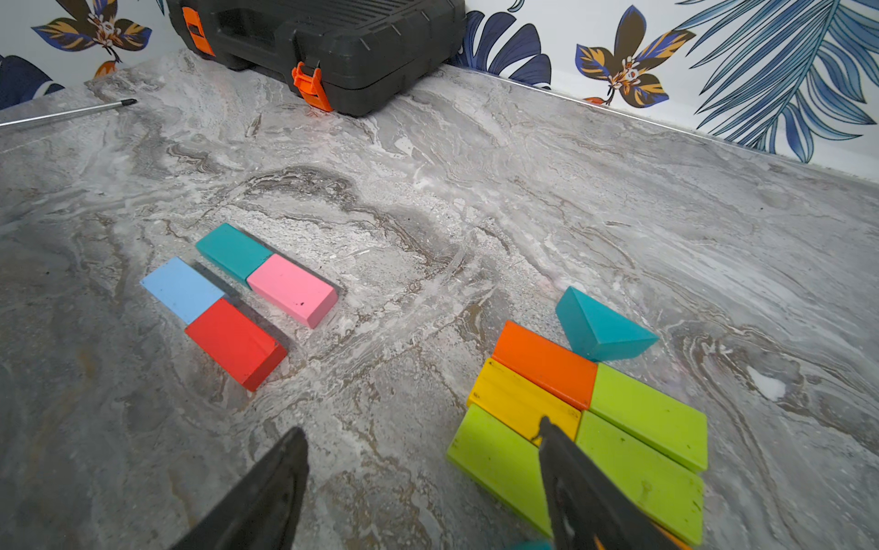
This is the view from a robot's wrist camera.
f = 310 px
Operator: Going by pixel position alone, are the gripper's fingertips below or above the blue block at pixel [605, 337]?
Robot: Below
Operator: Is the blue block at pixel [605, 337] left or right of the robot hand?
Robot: Right
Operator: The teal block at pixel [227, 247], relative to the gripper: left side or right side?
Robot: Left
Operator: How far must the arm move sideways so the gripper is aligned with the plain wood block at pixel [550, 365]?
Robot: Right 7.7 centimeters
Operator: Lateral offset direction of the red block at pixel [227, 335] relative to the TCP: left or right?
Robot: Left
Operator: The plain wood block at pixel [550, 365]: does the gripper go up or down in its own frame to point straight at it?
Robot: Down
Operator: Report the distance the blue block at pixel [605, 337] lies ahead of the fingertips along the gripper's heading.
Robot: 9.0 centimeters
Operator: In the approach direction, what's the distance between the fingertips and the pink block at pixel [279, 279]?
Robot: 13.4 centimeters
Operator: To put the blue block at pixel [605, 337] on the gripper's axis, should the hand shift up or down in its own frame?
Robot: Down
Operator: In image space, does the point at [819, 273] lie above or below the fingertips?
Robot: Above
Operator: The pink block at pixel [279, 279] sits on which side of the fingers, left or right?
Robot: Left
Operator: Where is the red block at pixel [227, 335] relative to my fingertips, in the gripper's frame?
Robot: Left 12.9 centimeters; down 3.6 centimeters; forward 9.5 centimeters
